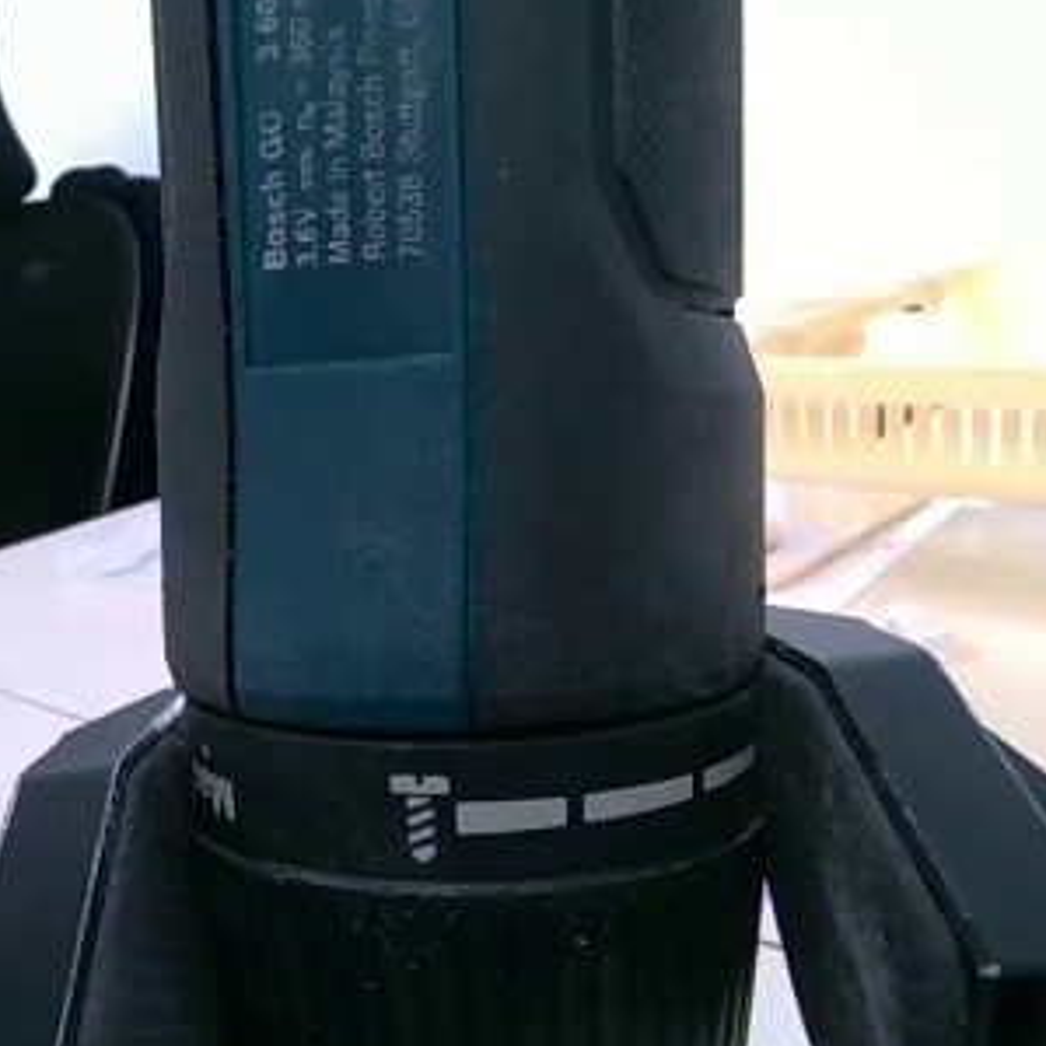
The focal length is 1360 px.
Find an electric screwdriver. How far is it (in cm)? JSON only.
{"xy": [463, 456], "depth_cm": 7.2}
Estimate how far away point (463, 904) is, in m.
0.076
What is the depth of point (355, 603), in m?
0.073
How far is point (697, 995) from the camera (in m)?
0.083
